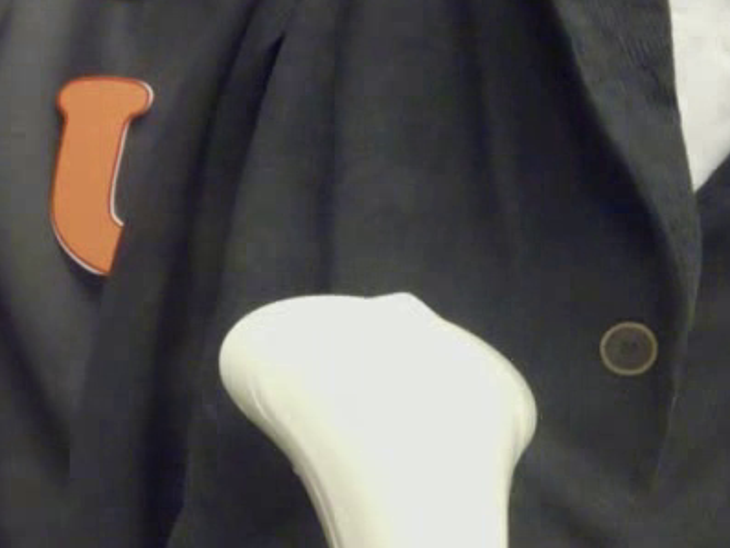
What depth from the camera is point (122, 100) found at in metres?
0.720

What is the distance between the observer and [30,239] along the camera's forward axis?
74.9 centimetres

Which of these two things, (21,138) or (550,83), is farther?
(21,138)

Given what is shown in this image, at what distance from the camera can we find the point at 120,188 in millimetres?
739

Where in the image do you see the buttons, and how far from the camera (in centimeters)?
(626, 348), 19.3 centimeters

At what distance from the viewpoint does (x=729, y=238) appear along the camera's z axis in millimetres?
195

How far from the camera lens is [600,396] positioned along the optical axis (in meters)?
0.197

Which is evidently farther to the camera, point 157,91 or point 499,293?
point 157,91

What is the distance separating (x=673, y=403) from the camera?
0.632 feet

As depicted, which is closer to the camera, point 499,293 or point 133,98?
point 499,293

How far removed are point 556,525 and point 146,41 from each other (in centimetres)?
79.3

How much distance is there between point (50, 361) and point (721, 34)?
2.873 feet

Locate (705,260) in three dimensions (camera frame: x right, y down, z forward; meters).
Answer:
(0.126, -0.011, 0.198)

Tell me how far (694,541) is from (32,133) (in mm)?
889

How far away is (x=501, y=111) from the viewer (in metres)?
0.207

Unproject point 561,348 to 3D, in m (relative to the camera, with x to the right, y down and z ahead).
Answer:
(0.070, 0.029, 0.201)

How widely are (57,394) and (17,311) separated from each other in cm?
15.5

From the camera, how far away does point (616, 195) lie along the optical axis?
194 mm
